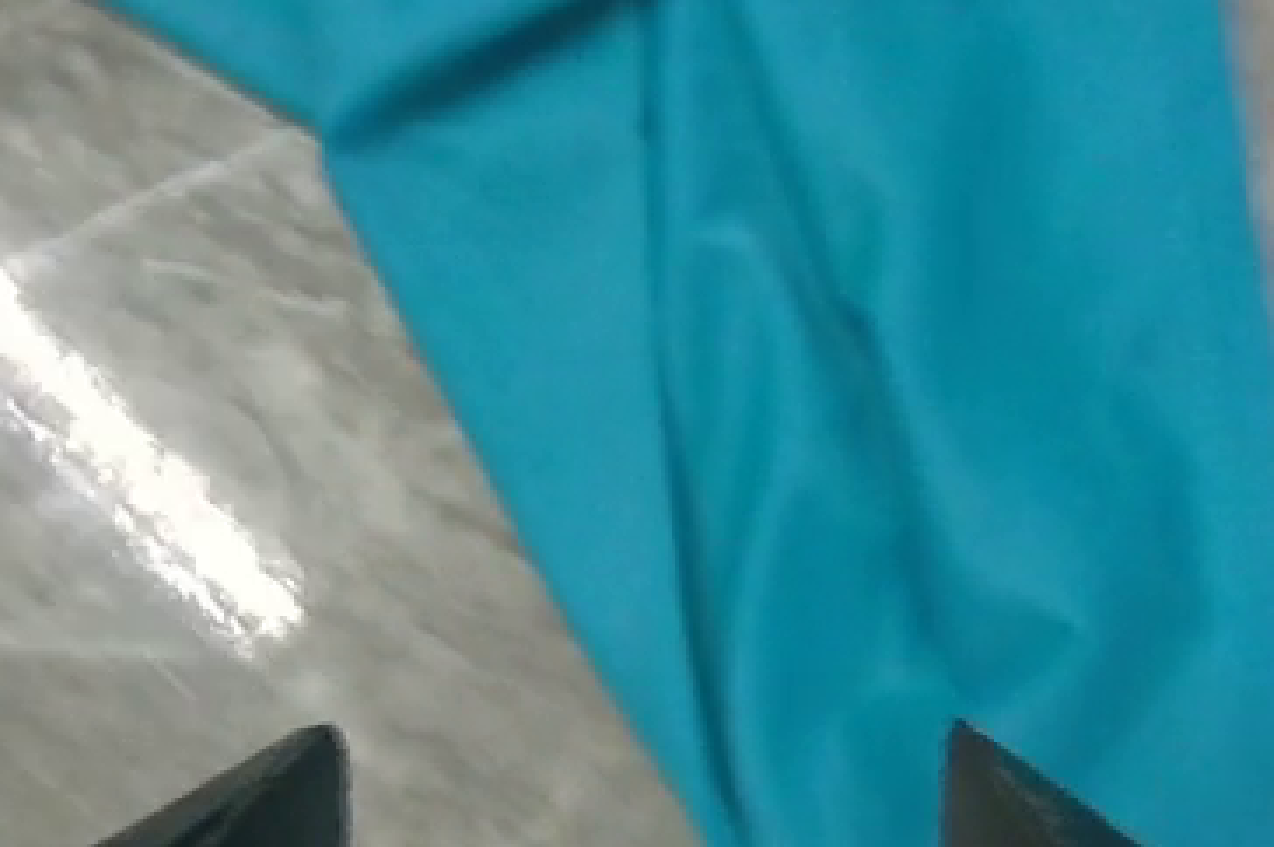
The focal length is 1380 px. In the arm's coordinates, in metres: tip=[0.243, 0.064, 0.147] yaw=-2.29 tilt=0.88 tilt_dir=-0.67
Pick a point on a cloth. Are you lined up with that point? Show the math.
Cloth: at (778, 120)
Going straight down, the gripper lands at: (697, 691)
Error right in the picture ~ 0.016 m
Error up in the picture ~ 0.112 m
Picture right, in the arm's axes = (cos(yaw), sin(yaw)) = (cos(-2.29), sin(-2.29)) = (-0.659, -0.752)
Picture up, in the arm's axes = (-sin(yaw), cos(yaw)) = (0.752, -0.659)
Move = error right * picture right + error up * picture up = 0.016 * (-0.659, -0.752) + 0.112 * (0.752, -0.659) = (0.074, -0.086) m
New position = tip + move = (0.243, 0.064) + (0.074, -0.086) = (0.317, -0.022) m
Distance to move = sqrt(0.074**2 + (-0.086)**2) = 0.113 m
Lined up (within 0.02 m)? 0.113 >= 0.02, so no
